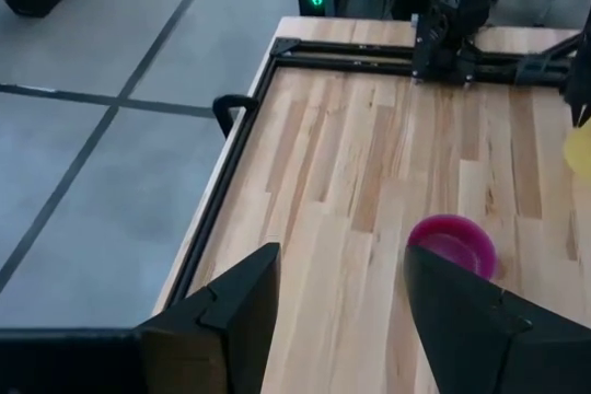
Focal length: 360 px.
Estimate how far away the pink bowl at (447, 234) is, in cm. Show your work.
Physical span ≈ 12.1 cm
Opposite edges: (419, 223), (497, 258)
Apparent span = sqrt((497 - 419)^2 + (258 - 223)^2) = 85 px
Depth = focal length * physical span / apparent span = 360 * 12.1 / 85 = 51.2 cm
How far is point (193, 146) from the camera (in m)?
1.949
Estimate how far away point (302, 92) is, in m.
0.792
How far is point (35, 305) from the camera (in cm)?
154.3
